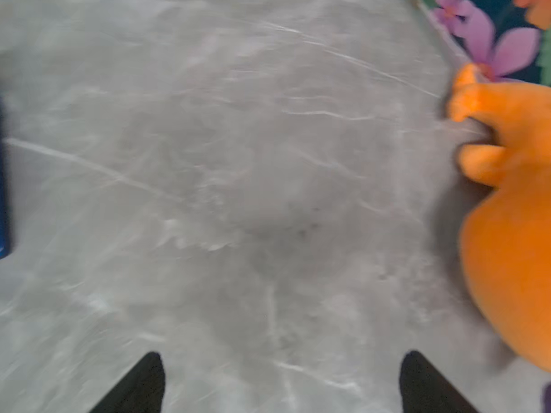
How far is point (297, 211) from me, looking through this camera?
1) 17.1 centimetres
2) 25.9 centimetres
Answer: 2) 25.9 centimetres
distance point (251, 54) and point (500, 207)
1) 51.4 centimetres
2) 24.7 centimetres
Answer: 2) 24.7 centimetres
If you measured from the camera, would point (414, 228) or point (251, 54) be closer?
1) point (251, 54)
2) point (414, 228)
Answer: 2) point (414, 228)
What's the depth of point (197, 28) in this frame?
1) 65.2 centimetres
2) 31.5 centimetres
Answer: 2) 31.5 centimetres
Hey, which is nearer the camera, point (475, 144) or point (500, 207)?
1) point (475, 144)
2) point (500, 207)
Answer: 2) point (500, 207)
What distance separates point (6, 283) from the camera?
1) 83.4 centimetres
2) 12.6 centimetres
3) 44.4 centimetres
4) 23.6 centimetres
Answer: 4) 23.6 centimetres
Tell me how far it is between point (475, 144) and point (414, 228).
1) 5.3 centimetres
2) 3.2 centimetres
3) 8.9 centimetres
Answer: 3) 8.9 centimetres
